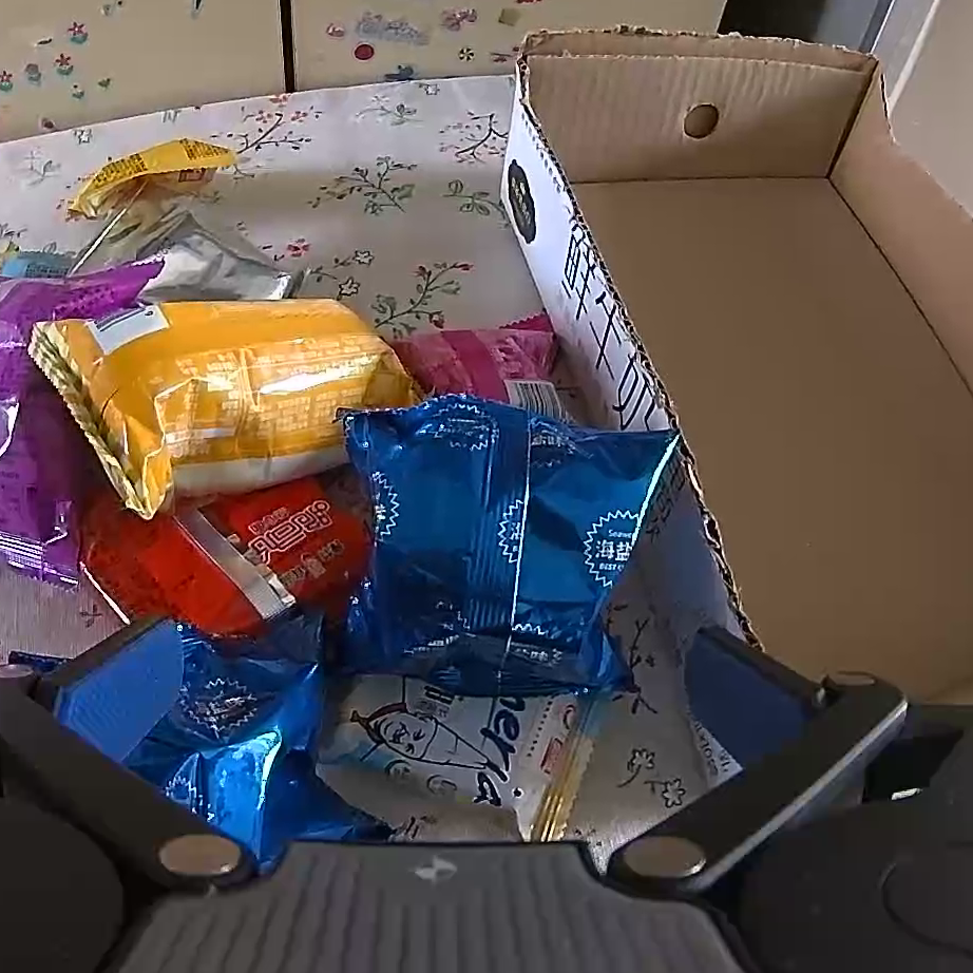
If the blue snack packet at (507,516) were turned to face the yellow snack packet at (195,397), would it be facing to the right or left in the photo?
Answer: left
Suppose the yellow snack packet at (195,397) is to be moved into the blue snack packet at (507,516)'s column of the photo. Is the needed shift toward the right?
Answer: yes
